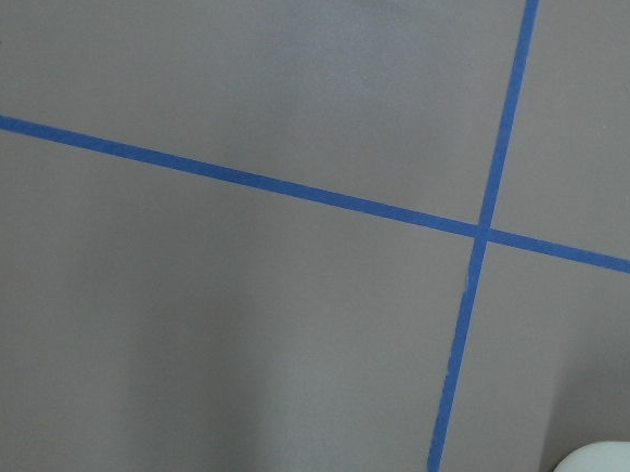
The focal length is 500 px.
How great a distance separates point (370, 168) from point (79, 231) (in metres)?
0.218

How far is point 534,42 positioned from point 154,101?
11.63 inches

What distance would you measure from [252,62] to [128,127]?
0.339 feet

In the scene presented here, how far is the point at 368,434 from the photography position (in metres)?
0.375

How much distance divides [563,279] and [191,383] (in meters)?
0.292

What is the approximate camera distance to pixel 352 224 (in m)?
0.378

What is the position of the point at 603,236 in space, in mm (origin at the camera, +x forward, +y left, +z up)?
(386, -225, 0)

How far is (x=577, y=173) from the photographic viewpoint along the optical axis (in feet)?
1.268

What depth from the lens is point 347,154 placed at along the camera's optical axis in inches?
14.90

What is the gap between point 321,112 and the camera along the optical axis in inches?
14.88

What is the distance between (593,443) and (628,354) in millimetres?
74

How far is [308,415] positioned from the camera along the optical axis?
0.373m

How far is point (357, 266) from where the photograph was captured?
37.7cm

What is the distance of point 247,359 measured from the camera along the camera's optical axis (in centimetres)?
37.2

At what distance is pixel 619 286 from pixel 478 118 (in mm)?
172

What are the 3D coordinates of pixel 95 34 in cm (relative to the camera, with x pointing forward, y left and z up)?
(37.2, 16.2, 15.0)

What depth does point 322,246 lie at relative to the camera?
37.6 centimetres

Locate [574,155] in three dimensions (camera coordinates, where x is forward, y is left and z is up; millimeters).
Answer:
(387, -203, 63)
